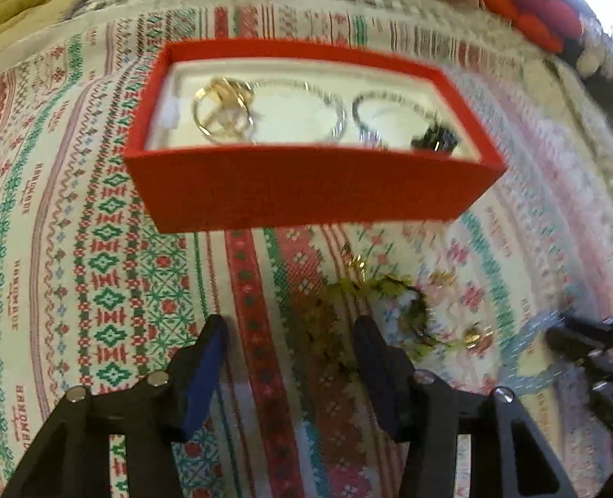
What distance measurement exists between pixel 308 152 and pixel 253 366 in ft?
0.288

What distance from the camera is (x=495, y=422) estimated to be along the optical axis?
0.054 m

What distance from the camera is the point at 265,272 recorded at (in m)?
0.132

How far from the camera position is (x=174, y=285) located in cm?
12.0

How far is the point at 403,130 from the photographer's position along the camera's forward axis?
0.148m

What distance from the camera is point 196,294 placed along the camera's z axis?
120mm

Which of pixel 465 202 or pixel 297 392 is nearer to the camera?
pixel 297 392

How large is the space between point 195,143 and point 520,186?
0.252 meters

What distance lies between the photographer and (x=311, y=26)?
0.237 m

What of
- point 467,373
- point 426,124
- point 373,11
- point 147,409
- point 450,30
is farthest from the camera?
point 450,30

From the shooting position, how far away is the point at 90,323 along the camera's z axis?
103mm

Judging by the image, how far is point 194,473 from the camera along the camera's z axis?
0.087m

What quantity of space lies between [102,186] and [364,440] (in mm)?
189

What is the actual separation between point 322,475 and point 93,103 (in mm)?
273

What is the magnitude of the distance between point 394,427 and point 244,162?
96 millimetres

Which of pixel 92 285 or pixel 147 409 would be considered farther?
pixel 92 285

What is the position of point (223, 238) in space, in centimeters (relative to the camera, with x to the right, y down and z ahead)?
(-4.0, -0.5, 13.5)

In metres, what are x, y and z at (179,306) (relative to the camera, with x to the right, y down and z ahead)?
(-0.055, 0.025, 0.117)

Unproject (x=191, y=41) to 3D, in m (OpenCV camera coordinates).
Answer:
(-0.061, -0.115, 0.120)

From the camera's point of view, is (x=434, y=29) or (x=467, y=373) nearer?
(x=467, y=373)

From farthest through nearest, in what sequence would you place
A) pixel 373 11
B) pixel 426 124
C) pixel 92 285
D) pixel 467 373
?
1. pixel 373 11
2. pixel 426 124
3. pixel 467 373
4. pixel 92 285

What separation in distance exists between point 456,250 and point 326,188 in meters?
0.096

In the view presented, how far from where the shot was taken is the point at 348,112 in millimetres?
141
